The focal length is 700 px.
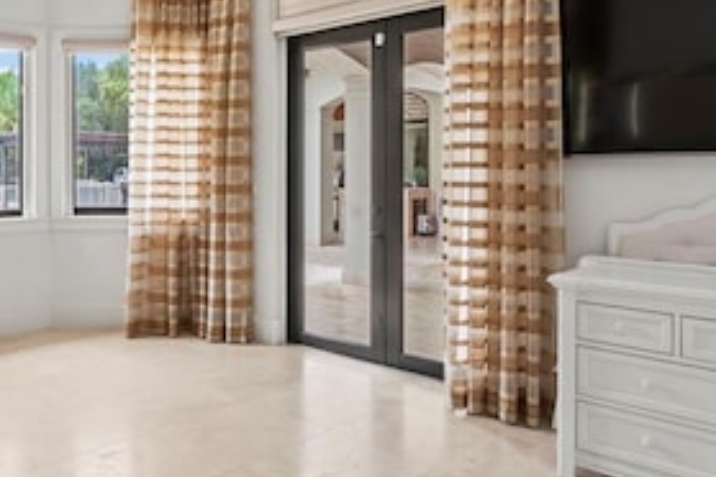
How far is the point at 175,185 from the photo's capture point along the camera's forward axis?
5.08m

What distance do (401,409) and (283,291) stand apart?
1.57 m

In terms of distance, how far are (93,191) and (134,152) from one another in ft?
2.18

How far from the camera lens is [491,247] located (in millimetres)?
3662

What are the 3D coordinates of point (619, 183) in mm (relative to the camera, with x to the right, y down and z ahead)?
(1168, -273, 3449)

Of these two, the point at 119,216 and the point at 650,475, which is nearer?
the point at 650,475

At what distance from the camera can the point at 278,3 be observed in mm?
4818

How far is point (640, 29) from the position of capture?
3.23 metres

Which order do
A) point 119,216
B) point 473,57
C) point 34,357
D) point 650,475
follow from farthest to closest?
point 119,216, point 34,357, point 473,57, point 650,475

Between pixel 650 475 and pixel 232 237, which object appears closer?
pixel 650 475

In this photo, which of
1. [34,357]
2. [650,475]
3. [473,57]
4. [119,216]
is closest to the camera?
[650,475]

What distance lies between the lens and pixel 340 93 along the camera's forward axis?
476cm

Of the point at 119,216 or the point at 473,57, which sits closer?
the point at 473,57

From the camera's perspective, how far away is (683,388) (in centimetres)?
284

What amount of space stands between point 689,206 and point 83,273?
163 inches

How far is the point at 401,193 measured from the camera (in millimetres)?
4448

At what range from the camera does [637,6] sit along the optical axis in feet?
10.6

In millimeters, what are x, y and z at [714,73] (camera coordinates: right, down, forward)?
(1429, -698, 3095)

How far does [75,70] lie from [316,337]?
111 inches

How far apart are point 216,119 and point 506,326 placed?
2.55 meters

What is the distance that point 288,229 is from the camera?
5.07 meters

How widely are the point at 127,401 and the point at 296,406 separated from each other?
0.92 m

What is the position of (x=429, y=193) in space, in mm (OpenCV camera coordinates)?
(396, -285, 4313)
